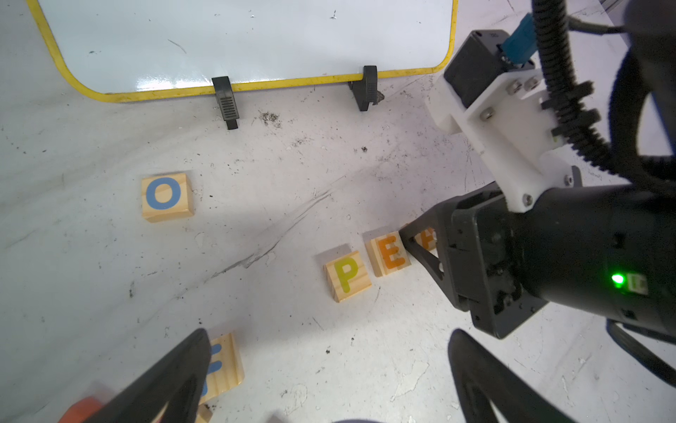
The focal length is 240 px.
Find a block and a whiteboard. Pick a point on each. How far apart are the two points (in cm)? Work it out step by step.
Block: at (167, 190), depth: about 17.8 cm
Whiteboard: at (127, 46), depth: about 17.6 cm
Offset across the image: about 10.4 cm
Depth offset = 17.8 - 17.6 = 0.2 cm
Total distance = sqrt(offset across the image^2 + depth offset^2) = sqrt(10.4^2 + 0.2^2) = 10.4 cm
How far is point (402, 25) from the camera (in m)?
0.236
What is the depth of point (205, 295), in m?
0.175
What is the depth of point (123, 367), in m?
0.153
